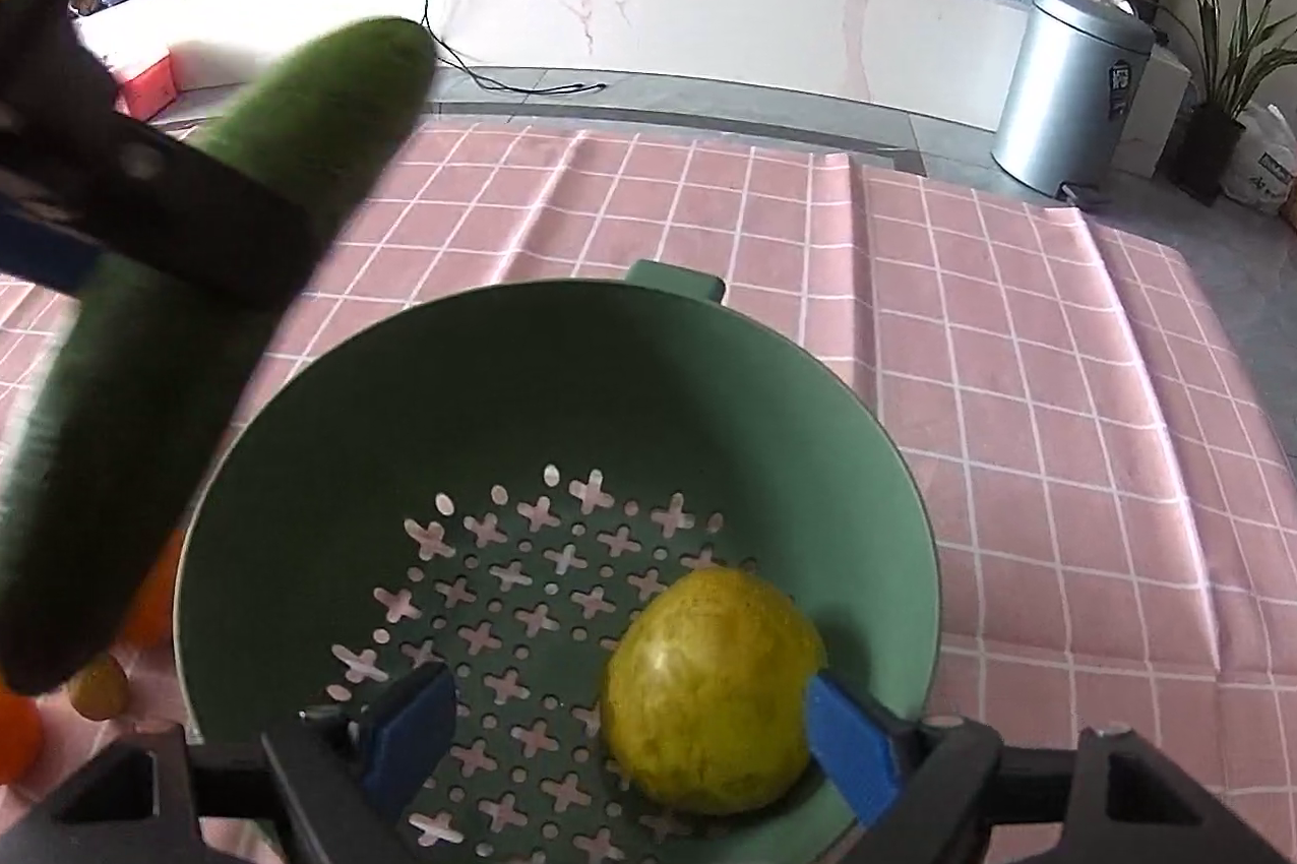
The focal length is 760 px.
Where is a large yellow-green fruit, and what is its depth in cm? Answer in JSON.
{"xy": [704, 683], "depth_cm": 17.8}
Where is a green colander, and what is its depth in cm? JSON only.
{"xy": [484, 481], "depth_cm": 27.5}
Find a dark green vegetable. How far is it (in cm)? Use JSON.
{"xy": [157, 357], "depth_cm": 7.9}
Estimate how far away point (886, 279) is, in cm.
37.4
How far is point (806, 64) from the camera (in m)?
1.38
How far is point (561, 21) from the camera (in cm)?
138.5
